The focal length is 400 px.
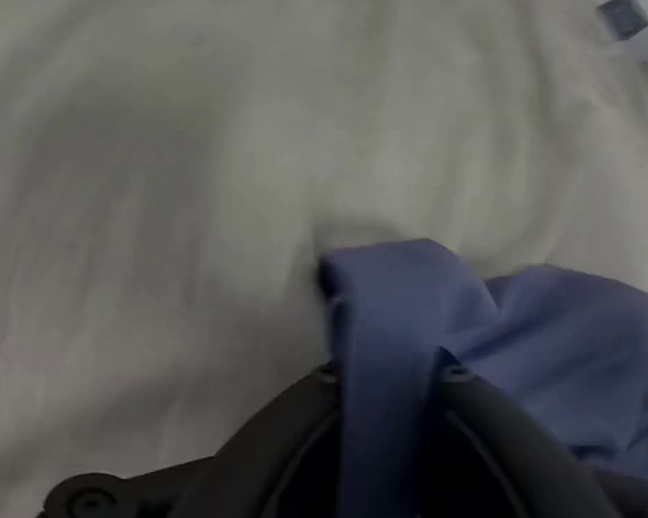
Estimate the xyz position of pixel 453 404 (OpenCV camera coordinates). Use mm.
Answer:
(28, 34, 83)

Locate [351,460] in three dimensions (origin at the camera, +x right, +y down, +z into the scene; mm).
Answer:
(5, 49, 89)

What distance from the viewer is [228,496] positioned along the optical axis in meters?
0.060

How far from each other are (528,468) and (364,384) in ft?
0.145

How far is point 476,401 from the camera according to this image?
0.268ft

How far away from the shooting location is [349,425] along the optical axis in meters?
0.090

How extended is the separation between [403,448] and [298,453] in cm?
3.1

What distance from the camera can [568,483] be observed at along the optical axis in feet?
0.171

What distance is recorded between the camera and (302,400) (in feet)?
0.293

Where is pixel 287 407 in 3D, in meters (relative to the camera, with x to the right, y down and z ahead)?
(-0.009, 0.034, 0.087)

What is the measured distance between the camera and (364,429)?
0.298 ft

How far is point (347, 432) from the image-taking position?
0.292 ft

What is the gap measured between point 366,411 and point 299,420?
18mm

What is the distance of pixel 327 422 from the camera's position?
3.31 inches

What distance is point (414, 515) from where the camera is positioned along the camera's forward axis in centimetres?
9.1
